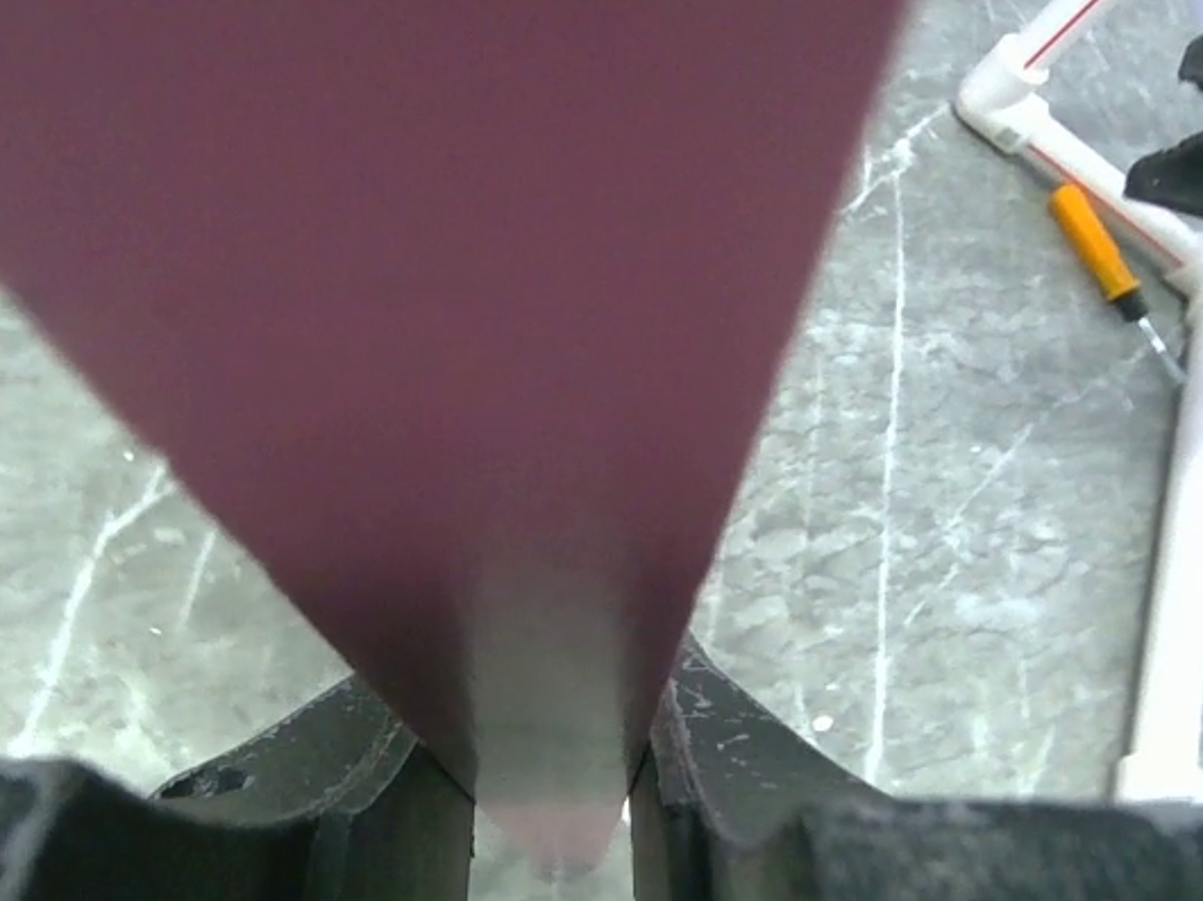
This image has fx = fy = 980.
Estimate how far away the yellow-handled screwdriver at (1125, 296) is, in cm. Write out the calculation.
Actual size ≈ 12.9 cm
Edge pixels: (1060, 190), (1177, 382)
Size in the image = sqrt((1177 - 1060)^2 + (382 - 190)^2) = 225 px
Distance from the camera = focal length * actual size / size in the image = 980 * 12.9 / 225 = 56.2 cm
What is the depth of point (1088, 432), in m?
0.511
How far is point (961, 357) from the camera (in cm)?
49.2
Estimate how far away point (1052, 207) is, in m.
0.575
